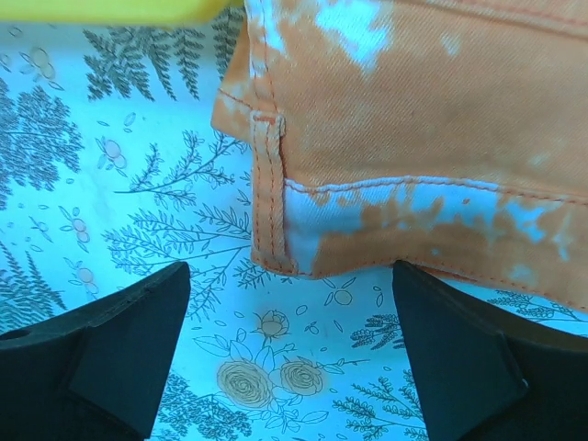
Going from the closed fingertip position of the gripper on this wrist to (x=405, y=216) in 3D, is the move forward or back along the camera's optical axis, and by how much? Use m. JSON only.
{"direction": "back", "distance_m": 0.020}

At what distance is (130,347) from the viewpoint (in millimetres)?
96

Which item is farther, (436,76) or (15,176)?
(15,176)

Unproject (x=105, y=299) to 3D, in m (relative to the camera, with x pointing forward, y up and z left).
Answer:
(0.102, -0.021, 0.054)

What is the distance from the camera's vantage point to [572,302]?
13.8 centimetres

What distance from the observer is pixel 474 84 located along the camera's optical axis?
0.109 m

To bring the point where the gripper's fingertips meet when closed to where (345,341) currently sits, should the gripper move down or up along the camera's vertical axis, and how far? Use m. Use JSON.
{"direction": "down", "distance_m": 0.045}

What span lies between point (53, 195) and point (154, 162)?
0.269 feet

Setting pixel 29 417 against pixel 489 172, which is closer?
pixel 29 417

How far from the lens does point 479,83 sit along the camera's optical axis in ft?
0.357

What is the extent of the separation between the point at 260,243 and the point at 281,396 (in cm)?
13.4

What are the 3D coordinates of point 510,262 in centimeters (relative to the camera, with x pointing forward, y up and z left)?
(13.4, -1.4, -8.1)

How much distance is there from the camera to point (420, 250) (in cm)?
13.9

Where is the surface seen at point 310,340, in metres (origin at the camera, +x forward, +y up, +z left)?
(0.205, -0.066, -0.009)

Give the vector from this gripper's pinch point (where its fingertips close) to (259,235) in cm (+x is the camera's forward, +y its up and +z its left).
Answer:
(-1.2, 1.5, 1.2)

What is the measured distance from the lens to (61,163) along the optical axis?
0.212 m

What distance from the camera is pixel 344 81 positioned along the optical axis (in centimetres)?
10.9

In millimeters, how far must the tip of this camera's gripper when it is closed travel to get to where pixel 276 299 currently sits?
58

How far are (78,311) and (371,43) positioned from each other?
109mm

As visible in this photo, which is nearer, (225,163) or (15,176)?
(225,163)

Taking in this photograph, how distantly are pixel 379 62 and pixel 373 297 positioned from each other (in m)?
0.117

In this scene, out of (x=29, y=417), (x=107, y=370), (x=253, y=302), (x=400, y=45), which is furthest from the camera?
(x=253, y=302)

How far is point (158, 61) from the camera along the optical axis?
0.173m

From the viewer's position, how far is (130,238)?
0.711 ft

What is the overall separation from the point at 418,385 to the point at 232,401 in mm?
160

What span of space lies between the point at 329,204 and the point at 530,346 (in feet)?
0.239

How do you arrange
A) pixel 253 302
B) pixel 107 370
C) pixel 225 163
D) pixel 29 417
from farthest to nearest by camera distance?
1. pixel 253 302
2. pixel 225 163
3. pixel 107 370
4. pixel 29 417
